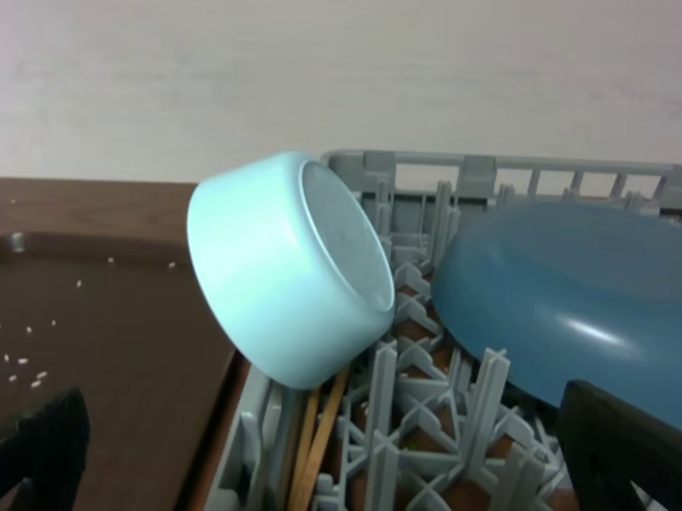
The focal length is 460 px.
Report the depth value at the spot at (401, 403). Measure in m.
0.295 m
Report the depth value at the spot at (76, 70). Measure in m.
0.554 m
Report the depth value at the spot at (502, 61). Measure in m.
0.537 m
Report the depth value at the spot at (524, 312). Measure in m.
0.242 m
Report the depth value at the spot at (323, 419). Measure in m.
0.277 m
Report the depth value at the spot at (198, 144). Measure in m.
0.596 m
